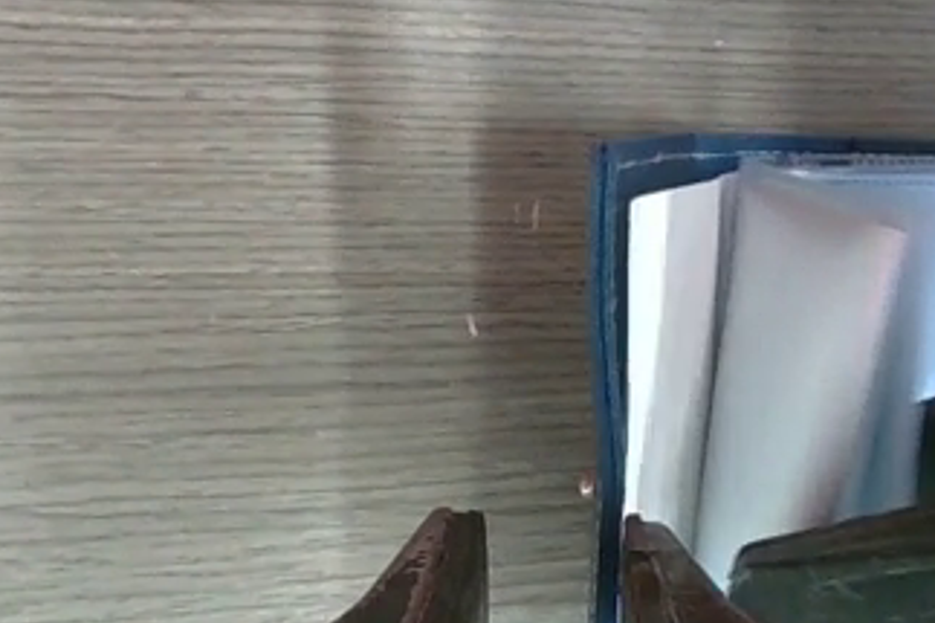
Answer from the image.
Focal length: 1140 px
required lateral move for the card holder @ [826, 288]: Right.
remaining stroke from the fingertips to the card holder: 0.05 metres.
